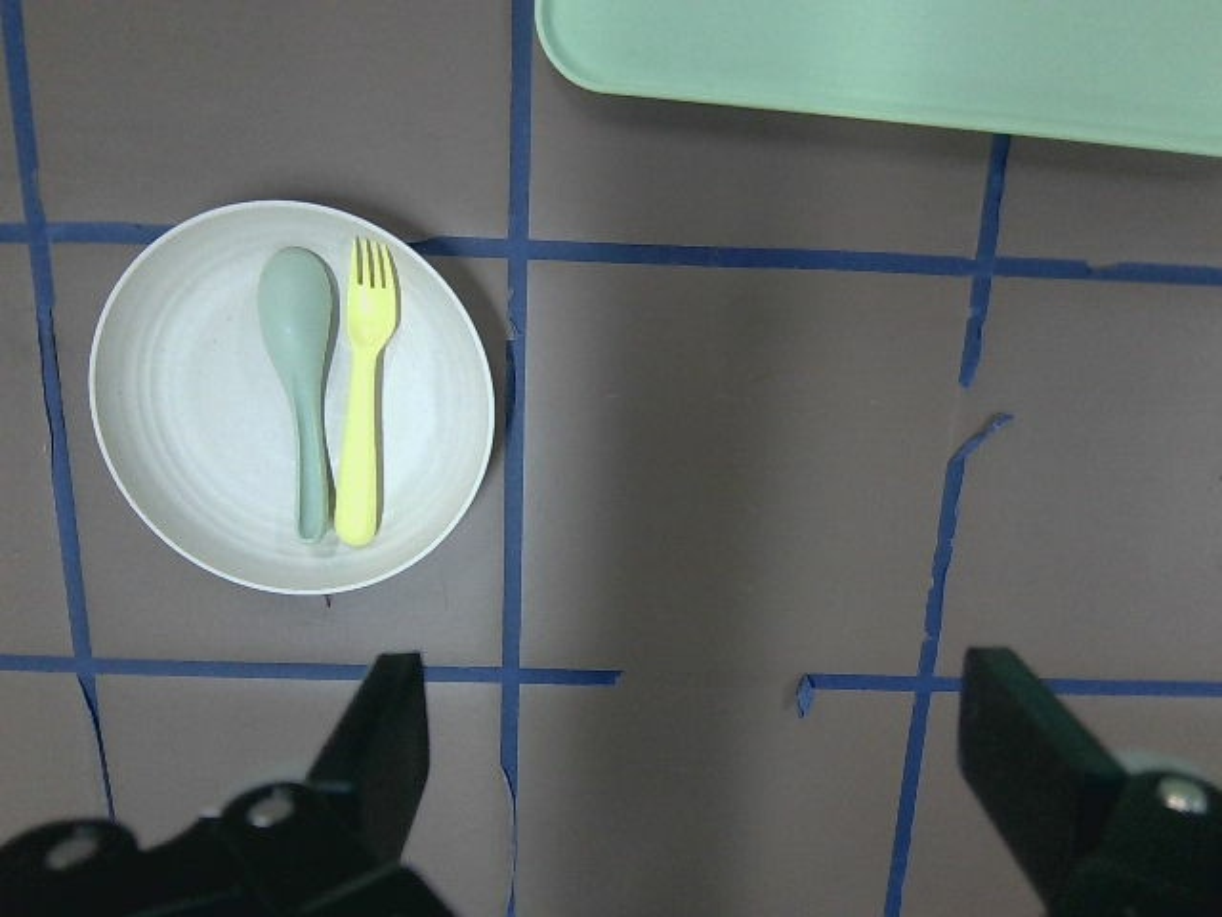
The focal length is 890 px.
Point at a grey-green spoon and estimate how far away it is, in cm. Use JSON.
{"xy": [302, 383], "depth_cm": 44.6}
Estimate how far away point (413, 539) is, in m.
0.465
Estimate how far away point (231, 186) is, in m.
0.438
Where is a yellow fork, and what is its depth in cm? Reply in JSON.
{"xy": [359, 423], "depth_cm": 45.5}
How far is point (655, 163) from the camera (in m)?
0.438
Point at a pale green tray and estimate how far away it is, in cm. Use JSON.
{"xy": [879, 58], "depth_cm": 42.5}
